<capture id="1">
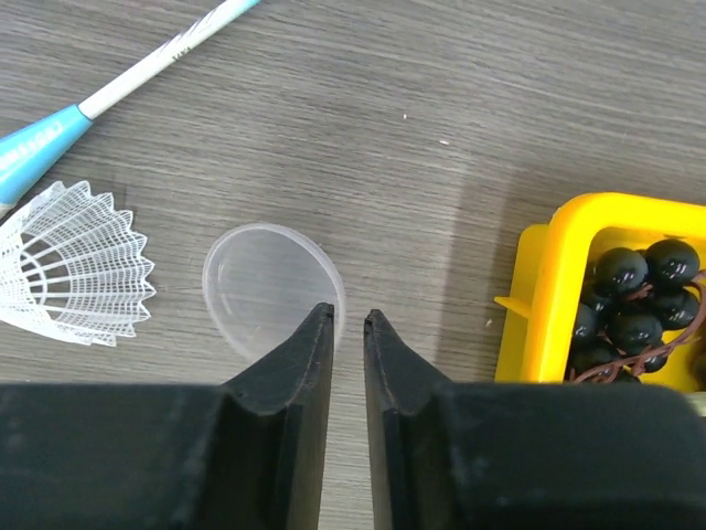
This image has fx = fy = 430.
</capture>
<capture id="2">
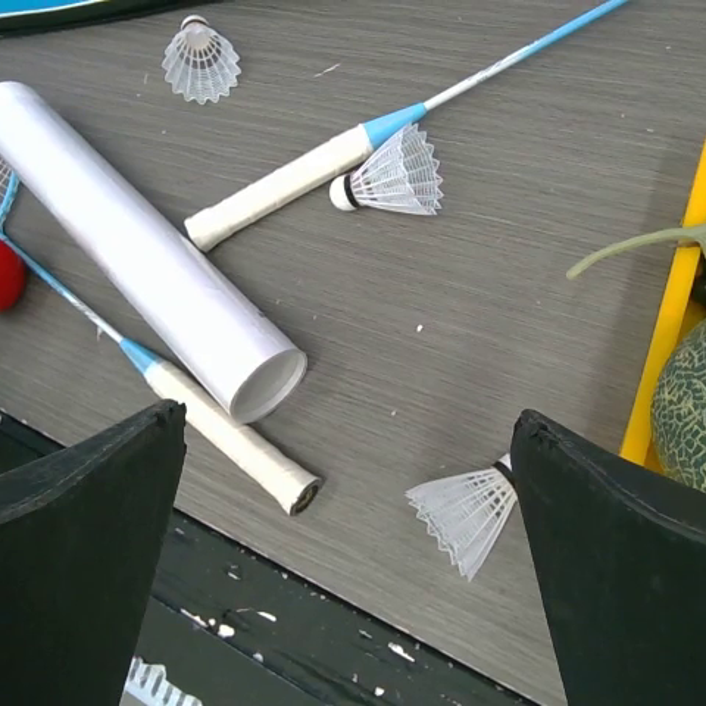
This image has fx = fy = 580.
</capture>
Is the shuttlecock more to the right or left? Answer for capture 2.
left
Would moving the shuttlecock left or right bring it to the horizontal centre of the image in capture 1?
right
